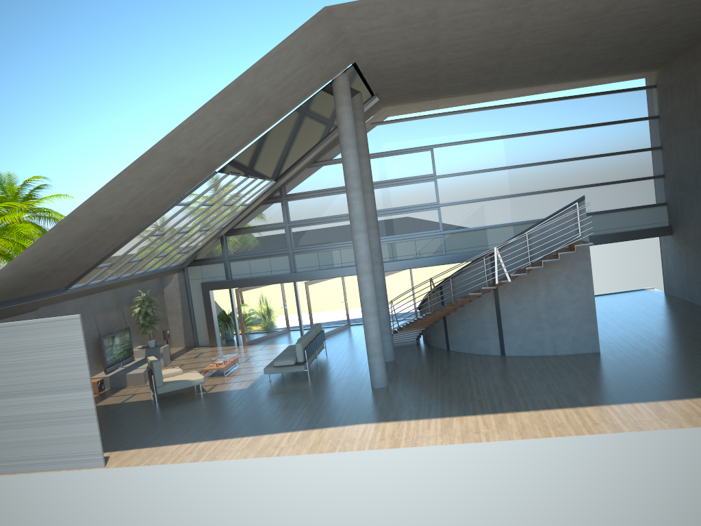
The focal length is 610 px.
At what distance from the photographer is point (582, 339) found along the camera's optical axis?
46.2 ft

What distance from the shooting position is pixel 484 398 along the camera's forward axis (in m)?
11.9

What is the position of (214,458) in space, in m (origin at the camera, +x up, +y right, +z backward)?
(-3.39, -2.36, -10.52)

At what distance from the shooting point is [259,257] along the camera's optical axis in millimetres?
20475

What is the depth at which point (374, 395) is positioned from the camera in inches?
511

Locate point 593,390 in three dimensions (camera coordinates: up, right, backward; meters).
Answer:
(-2.41, 4.60, -11.47)

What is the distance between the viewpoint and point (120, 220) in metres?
12.4

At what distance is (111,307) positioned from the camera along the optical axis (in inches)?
725

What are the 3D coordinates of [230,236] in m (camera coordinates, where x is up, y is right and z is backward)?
(0.90, -4.10, -20.73)

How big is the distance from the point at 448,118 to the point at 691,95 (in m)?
6.72

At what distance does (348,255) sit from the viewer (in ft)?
64.9

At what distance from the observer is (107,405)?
595 inches

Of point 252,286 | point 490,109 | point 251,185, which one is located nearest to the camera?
point 251,185

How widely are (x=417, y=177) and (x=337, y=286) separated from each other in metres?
4.77

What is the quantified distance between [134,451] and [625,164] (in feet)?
53.8

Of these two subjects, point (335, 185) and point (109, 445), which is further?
point (335, 185)

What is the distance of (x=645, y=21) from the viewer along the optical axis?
42.1 ft

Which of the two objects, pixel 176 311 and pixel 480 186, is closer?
pixel 480 186

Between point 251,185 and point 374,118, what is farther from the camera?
point 374,118

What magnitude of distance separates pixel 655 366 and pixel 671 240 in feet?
27.5

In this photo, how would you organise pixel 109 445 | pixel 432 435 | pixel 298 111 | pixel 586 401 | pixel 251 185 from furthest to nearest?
pixel 251 185 > pixel 298 111 > pixel 109 445 > pixel 586 401 > pixel 432 435

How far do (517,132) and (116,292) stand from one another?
1348 centimetres

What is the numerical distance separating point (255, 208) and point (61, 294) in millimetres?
7486
